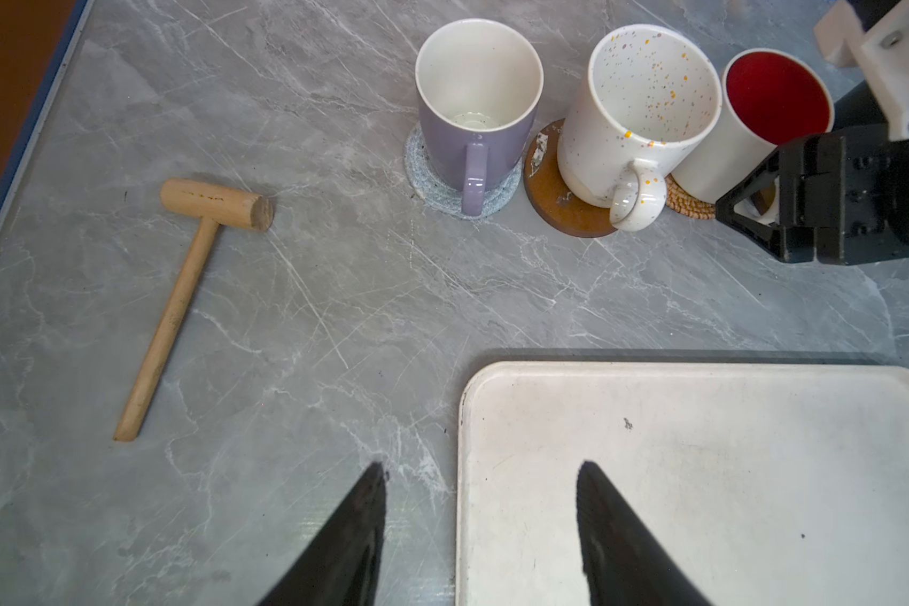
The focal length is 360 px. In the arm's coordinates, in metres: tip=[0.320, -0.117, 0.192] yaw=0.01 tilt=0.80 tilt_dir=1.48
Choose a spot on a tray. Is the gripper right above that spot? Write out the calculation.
Tray: pixel (464, 409)
Spot straight below the gripper: (462, 437)
Offset right in the picture ≈ 0.002 m
Offset up in the picture ≈ 0.018 m
Picture right, in the arm's axes = (cos(yaw), sin(yaw)) = (cos(0.01), sin(0.01)) = (1.000, 0.010)
Picture up, in the arm's axes = (-sin(yaw), cos(yaw)) = (-0.010, 1.000)
Move = offset right × picture right + offset up × picture up = 0.002 × (1.000, 0.010) + 0.018 × (-0.010, 1.000) = (0.002, 0.018) m
New position = tip + move = (0.320, -0.117) + (0.002, 0.018) = (0.322, -0.099) m
Distance to move = √(0.002² + 0.018²) = 0.018 m
Lined up (within 0.02 m)? 0.018 < 0.02, so yes
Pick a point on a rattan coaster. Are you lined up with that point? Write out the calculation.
Rattan coaster: pixel (689, 204)
Spot straight below the gripper: (462, 437)
Offset right in the picture ≈ 0.203 m
Offset up in the picture ≈ 0.181 m
Picture right, in the arm's axes = (cos(yaw), sin(yaw)) = (cos(0.01), sin(0.01)) = (1.000, 0.010)
Picture up, in the arm's axes = (-sin(yaw), cos(yaw)) = (-0.010, 1.000)
Move = offset right × picture right + offset up × picture up = 0.203 × (1.000, 0.010) + 0.181 × (-0.010, 1.000) = (0.201, 0.183) m
New position = tip + move = (0.320, -0.117) + (0.201, 0.183) = (0.521, 0.066) m
Distance to move = √(0.201² + 0.183²) = 0.272 m
Lined up (within 0.02 m)? 0.272 ≥ 0.02, so no
